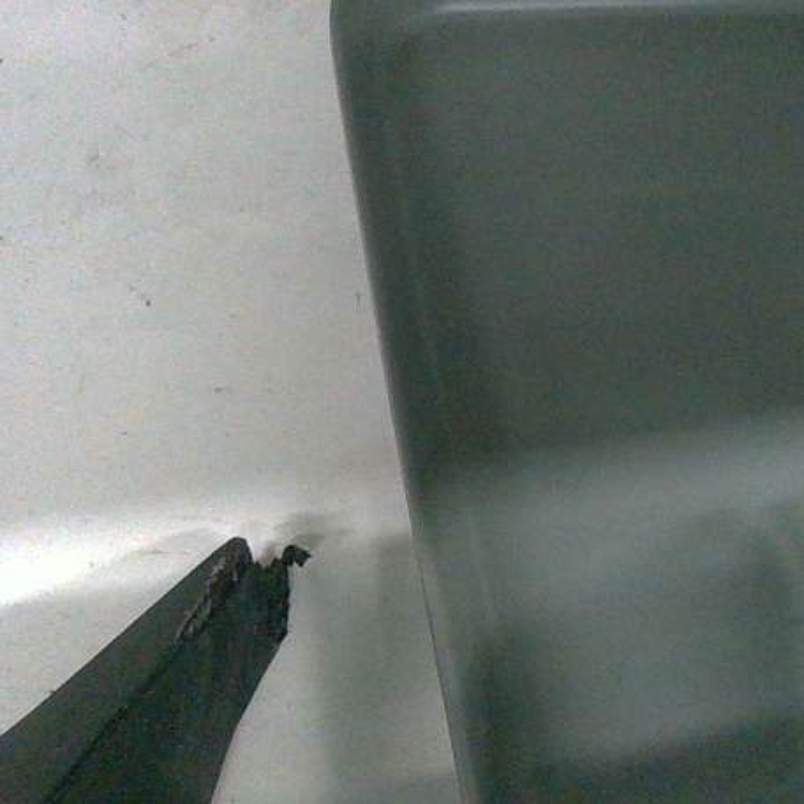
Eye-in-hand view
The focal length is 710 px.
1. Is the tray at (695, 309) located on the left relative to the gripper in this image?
No.
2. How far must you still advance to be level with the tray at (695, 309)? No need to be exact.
Around 2in.
